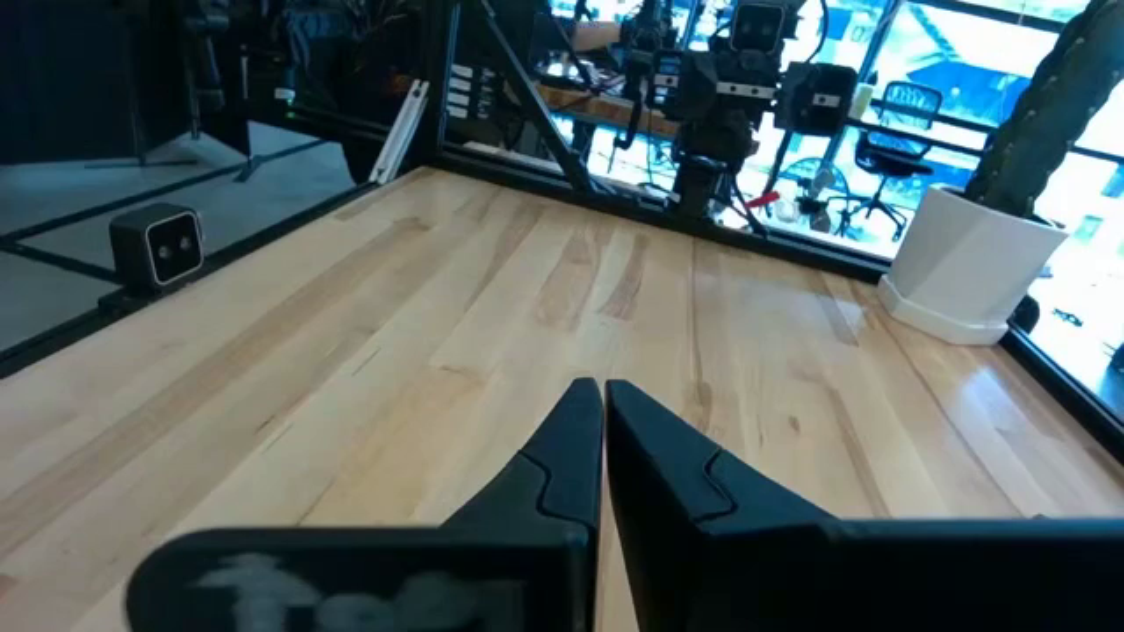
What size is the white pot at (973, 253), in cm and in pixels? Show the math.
Physical size: about 13.5 cm
Edges: (933, 334), (997, 213)
Apparent size = sqrt((997 - 933)^2 + (334 - 213)^2) = 137 px
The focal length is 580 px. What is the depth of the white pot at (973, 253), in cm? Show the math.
Depth = focal length * physical size / apparent size = 580 * 13.5 / 137 = 57.2 cm
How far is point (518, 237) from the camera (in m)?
0.616
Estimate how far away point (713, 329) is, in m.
0.519
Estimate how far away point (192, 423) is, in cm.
29.9
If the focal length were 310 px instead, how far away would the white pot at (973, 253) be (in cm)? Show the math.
Depth = focal length * physical size / apparent size = 310 * 13.5 / 137 = 30.5 cm
